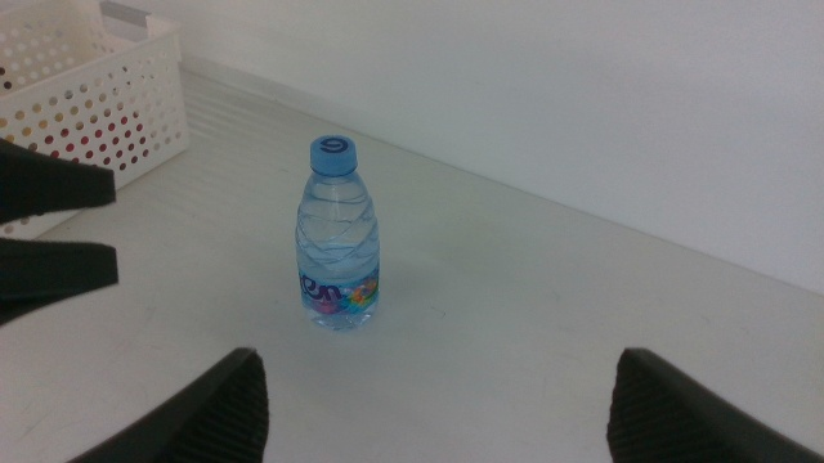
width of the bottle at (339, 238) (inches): 2.4
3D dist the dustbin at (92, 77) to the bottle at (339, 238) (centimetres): 31.0
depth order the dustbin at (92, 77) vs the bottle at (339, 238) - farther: dustbin
